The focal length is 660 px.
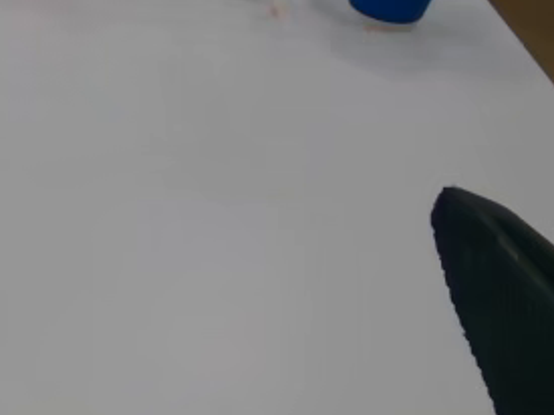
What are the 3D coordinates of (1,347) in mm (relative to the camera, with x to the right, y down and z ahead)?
(-108, 55, 240)

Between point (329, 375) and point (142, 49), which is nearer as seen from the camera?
point (329, 375)

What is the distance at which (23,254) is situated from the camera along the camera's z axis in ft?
0.911

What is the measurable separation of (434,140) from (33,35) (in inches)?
10.53

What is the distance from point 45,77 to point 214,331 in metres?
0.211

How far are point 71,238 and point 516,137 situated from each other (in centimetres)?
29.6

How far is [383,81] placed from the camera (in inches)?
18.66

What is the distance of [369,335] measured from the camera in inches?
11.70

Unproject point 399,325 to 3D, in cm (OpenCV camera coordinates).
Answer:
(5.2, 5.2, 30.6)

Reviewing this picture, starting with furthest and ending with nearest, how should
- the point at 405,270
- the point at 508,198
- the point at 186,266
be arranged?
the point at 508,198 > the point at 405,270 > the point at 186,266

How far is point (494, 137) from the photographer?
0.449m

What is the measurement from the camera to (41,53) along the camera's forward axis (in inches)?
16.08

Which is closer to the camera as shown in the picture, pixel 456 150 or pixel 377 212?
pixel 377 212

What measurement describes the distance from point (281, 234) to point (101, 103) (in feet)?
0.455

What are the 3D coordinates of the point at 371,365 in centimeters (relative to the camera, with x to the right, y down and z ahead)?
(3.8, 6.6, 28.5)

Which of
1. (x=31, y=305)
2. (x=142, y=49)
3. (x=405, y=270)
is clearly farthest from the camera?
(x=142, y=49)

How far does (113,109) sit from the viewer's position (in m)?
0.379

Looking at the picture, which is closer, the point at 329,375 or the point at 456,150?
the point at 329,375

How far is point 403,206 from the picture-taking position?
14.70 inches

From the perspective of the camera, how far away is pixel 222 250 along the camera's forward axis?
0.313 metres

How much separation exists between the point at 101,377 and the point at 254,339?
0.068 metres

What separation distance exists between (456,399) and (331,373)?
51 millimetres

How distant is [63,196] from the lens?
0.313 m
